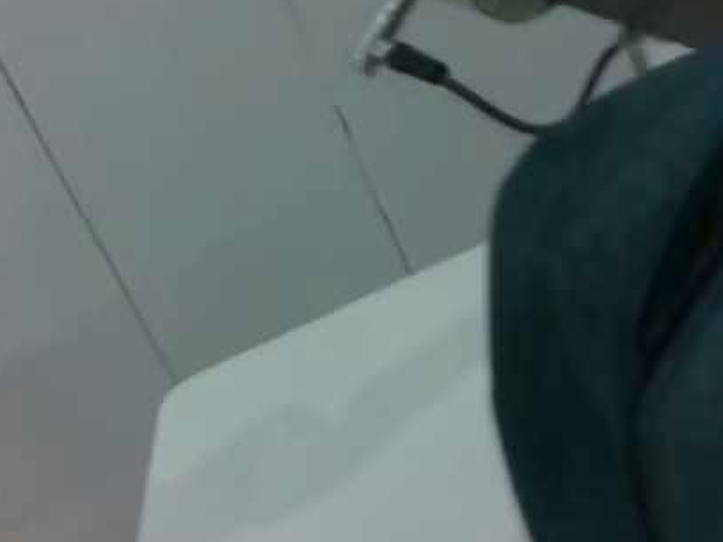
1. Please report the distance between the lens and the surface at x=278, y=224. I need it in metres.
1.34 metres
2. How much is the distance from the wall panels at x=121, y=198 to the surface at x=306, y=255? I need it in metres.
0.24 metres
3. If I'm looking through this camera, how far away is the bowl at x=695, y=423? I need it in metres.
No bowl in this image
